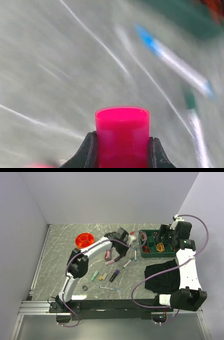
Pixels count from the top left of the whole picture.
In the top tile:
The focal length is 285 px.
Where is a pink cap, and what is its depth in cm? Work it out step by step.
Location: (122, 140)
Edges: (98, 141), (148, 141)
Size in pixels = 148 − 98 = 50 px
Actual size ≈ 2.3 cm
Depth = focal length × actual size / size in pixels = 285 × 2.3 / 50 = 13.1 cm
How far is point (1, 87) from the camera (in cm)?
35.4
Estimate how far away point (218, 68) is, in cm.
39.5
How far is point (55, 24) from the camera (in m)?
0.373
